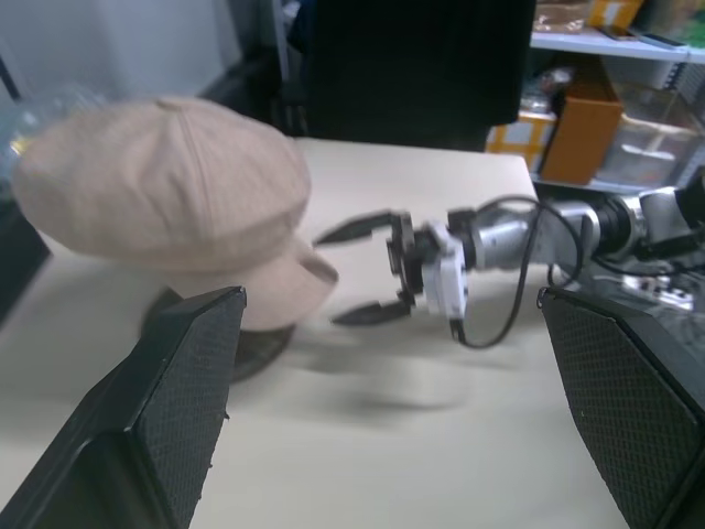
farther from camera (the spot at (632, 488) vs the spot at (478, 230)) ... the spot at (478, 230)
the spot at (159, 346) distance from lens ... 6.9 cm
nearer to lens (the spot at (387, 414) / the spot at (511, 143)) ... the spot at (387, 414)
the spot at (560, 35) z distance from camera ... 117.5 cm
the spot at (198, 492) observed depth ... 7.6 cm
